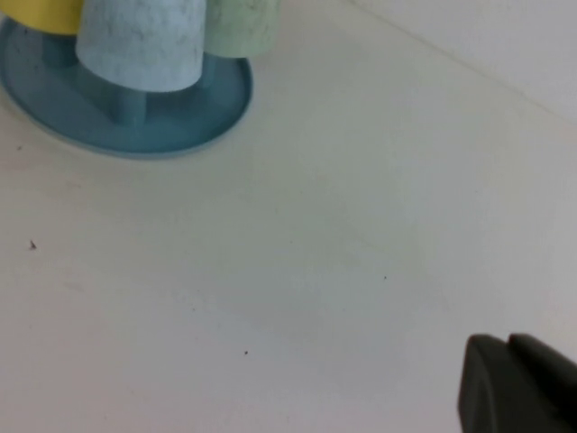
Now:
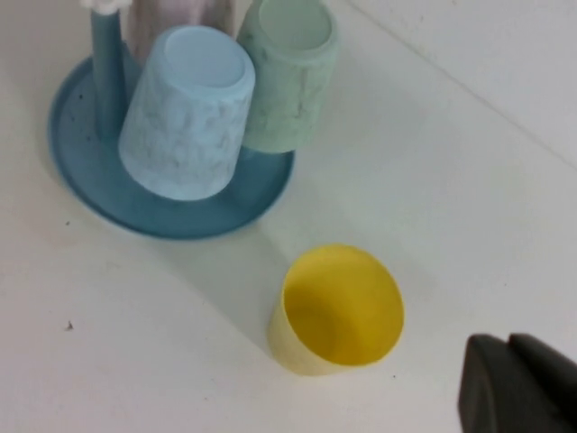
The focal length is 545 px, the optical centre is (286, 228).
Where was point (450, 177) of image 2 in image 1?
[406, 101]
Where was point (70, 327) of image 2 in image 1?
[33, 247]
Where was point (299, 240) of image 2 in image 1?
[269, 158]
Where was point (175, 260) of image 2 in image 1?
[141, 178]
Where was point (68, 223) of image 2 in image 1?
[20, 146]
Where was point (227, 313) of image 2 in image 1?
[204, 225]
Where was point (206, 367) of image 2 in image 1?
[190, 276]
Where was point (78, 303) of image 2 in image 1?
[40, 221]
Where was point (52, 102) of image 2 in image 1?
out of view
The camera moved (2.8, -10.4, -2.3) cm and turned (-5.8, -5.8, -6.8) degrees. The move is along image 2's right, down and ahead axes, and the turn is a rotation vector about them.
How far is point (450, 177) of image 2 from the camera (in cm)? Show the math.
Match in image 1: (406, 101)
Lens distortion: small
Without the rotation = (406, 101) rotated by (5.8, 5.8, 6.8) degrees = (488, 56)
Parallax in y = 56 - 177 = -121 px
Pixels from centre = 56 - 228 = -172 px
Depth = (focal length * move down - pixels from centre * move ahead) / parallax = (545 * (-10.4) - (-172) * (-2.3)) / (-121) = (-5668 - 395.6) / (-121) = -6063.6 / (-121) = 50.1 cm
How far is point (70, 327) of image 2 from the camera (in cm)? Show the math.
Match in image 1: (33, 247)
Lens distortion: small
Without the rotation = (33, 247) rotated by (5.8, 5.8, 6.8) degrees = (99, 166)
Parallax in y = 166 - 327 = -161 px
Pixels from centre = 166 - 228 = -62 px
Depth = (focal length * move down - pixels from centre * move ahead) / parallax = (545 * (-10.4) - (-62) * (-2.3)) / (-161) = (-5668 - 142.6) / (-161) = -5810.6 / (-161) = 36.1 cm
